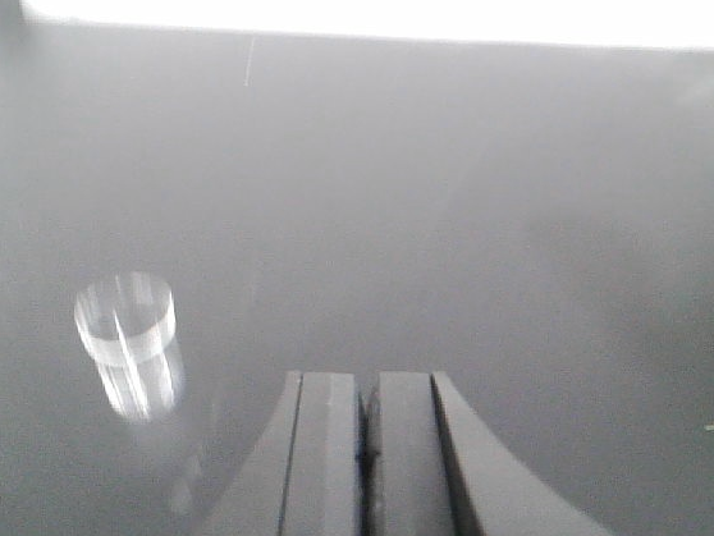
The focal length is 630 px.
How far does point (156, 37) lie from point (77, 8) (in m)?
0.09

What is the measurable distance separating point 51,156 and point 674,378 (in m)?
0.51

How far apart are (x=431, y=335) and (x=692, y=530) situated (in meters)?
0.17

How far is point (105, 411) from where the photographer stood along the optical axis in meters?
0.36

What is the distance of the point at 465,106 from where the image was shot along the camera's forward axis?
0.64 m

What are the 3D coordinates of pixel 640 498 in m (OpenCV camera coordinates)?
(0.144, 0.117, 0.327)

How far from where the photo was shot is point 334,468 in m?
0.09

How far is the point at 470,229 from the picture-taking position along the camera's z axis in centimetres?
48.9

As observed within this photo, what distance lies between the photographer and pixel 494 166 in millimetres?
557

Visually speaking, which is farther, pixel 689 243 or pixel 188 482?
pixel 689 243

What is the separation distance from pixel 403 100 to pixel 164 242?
0.987 feet

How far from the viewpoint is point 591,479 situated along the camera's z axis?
13.19 inches

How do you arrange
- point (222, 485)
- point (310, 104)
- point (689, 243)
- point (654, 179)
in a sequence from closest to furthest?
point (222, 485), point (689, 243), point (654, 179), point (310, 104)

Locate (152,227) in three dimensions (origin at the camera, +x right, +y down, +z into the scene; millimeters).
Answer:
(-155, -31, 485)

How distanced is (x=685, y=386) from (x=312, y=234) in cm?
26.7

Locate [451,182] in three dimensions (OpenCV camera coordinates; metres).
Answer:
(0.080, -0.073, 0.536)

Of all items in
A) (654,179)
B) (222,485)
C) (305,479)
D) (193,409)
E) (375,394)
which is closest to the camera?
(305,479)

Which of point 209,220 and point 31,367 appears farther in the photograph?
point 209,220

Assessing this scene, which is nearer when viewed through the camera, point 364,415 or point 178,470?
point 364,415

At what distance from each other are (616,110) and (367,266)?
352 millimetres

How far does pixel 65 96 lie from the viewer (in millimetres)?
635

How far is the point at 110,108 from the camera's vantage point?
619 millimetres

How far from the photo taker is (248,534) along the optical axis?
0.247 ft
